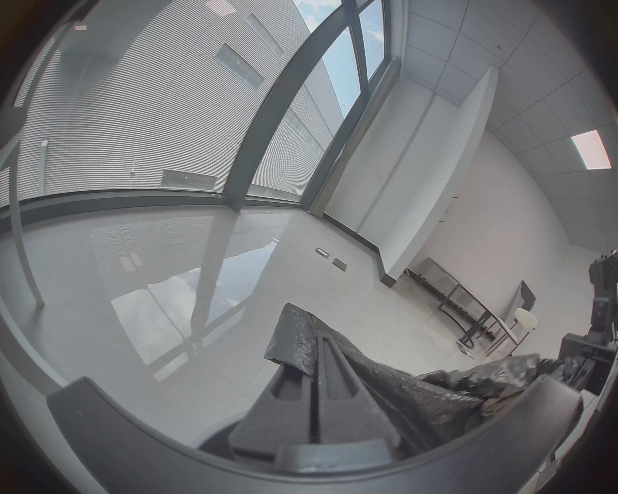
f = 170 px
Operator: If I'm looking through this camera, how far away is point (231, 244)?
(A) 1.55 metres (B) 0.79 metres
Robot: B
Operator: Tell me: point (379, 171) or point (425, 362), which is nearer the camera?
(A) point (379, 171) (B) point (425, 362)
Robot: B
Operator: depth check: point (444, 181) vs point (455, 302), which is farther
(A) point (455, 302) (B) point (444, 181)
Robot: A
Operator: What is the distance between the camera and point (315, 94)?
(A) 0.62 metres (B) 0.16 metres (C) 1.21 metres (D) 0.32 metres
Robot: C
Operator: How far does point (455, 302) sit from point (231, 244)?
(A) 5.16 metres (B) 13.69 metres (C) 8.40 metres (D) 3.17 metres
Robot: D
